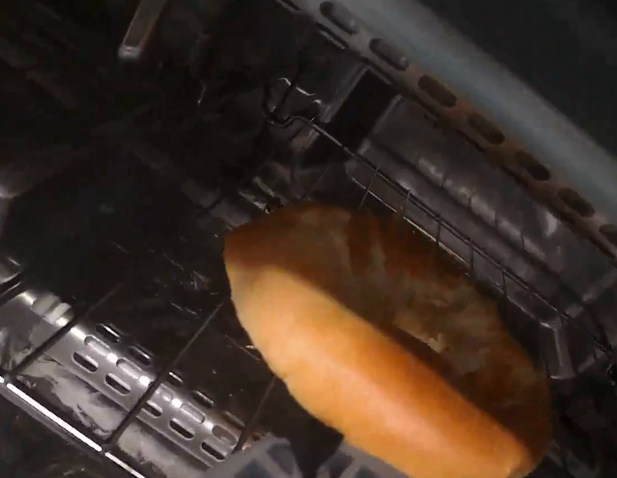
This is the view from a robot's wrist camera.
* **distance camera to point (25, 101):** 116 millimeters
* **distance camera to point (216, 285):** 286 millimeters
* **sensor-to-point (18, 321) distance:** 181 millimeters
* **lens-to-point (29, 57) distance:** 108 millimeters
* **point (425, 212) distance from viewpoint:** 391 millimeters
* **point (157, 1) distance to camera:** 132 millimeters
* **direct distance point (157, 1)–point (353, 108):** 244 millimeters
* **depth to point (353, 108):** 365 millimeters
